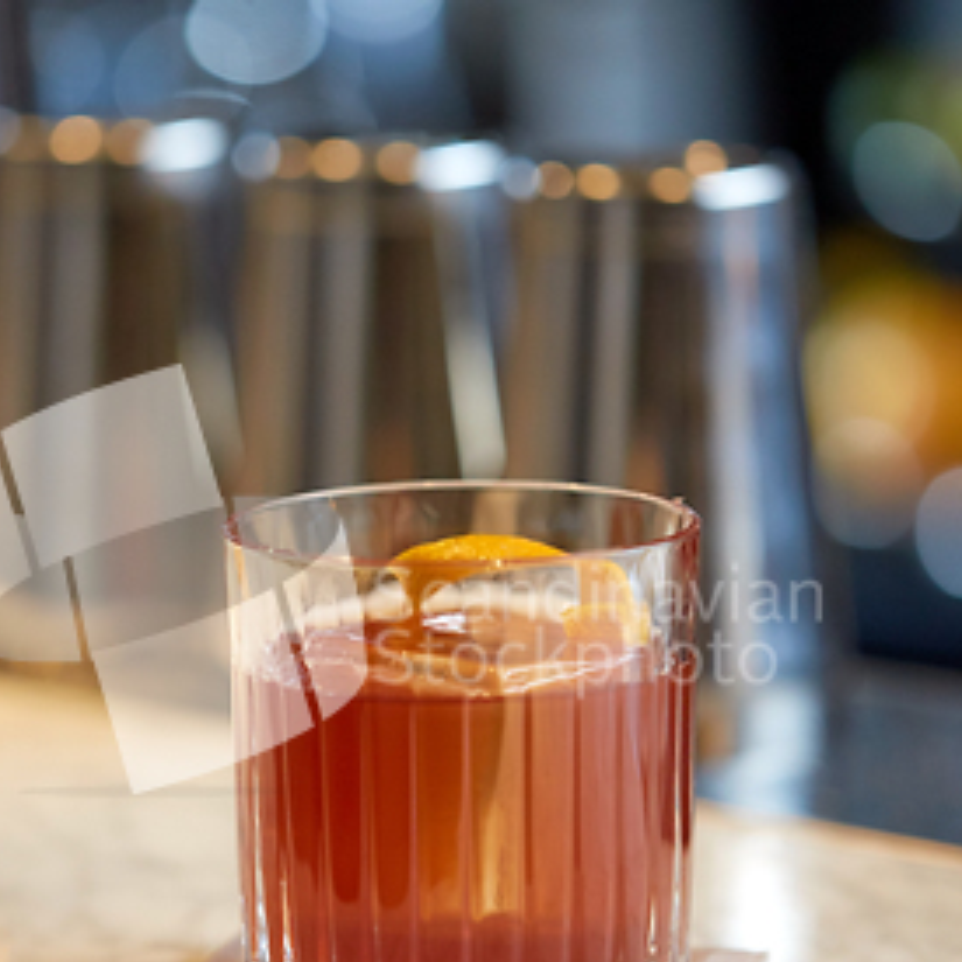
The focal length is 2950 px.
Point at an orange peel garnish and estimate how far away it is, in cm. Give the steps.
Position in the image: (505, 550)
Edges: (400, 554), (645, 610)
Span in the image = √((645 − 400)² + (610 − 554)²) = 251 px
Physical span ≈ 4.4 cm
Depth = focal length × physical span / span in the image = 2950 × 4.4 / 251 = 51.7 cm
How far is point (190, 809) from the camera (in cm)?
70.5
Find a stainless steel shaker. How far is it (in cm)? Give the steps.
Position in the image: (680, 397)
Edges: (610, 166), (778, 760)
Span in the image = √((778 − 610)² + (760 − 166)²) = 617 px
Physical span ≈ 15.1 cm
Depth = focal length × physical span / span in the image = 2950 × 15.1 / 617 = 72.2 cm
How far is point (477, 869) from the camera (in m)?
0.522
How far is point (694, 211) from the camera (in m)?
0.714
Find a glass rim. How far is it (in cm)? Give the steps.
Position in the image: (463, 484)
Edges: (225, 522), (701, 515)
Span in the image = √((701 − 225)² + (522 − 515)²) = 476 px
Physical span ≈ 8.7 cm
Depth = focal length × physical span / span in the image = 2950 × 8.7 / 476 = 53.9 cm
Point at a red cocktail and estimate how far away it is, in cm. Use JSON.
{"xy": [467, 781], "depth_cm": 52.0}
